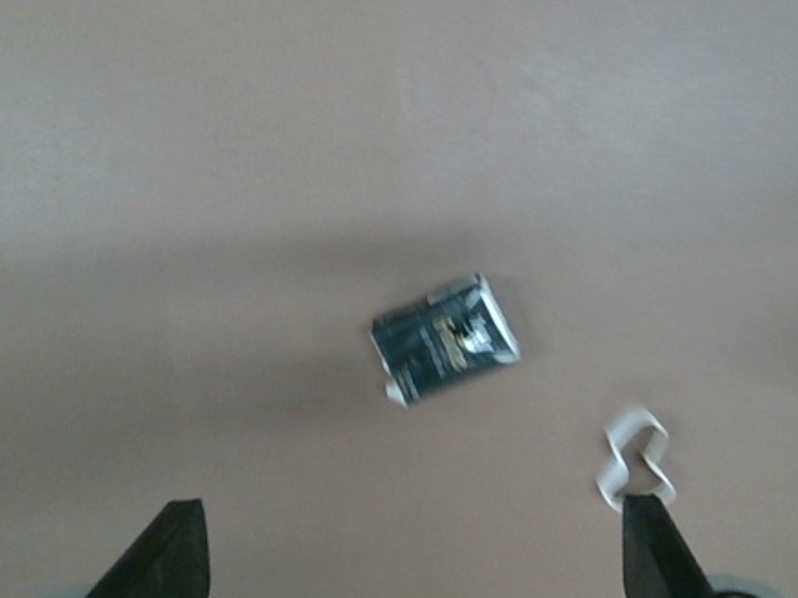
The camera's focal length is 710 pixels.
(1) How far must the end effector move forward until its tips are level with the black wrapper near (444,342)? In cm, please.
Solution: The black wrapper near (444,342): 24.8 centimetres.
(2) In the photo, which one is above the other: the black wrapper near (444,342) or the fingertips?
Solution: In the photo, the black wrapper near (444,342) is above the fingertips.
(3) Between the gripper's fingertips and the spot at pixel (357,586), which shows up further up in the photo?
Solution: The gripper's fingertips are further up in the photo.
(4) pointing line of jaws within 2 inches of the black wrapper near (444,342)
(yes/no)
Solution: Yes
